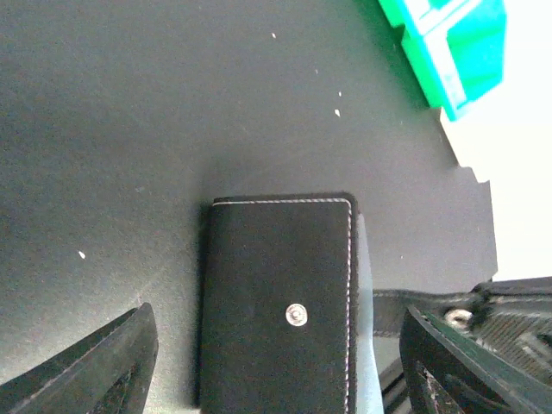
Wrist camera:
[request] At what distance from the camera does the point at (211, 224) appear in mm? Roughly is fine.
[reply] about 171 mm
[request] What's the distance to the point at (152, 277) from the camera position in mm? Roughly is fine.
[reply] about 152 mm
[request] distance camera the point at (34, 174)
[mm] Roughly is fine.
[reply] about 123 mm
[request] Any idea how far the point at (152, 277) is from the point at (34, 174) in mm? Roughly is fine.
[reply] about 62 mm
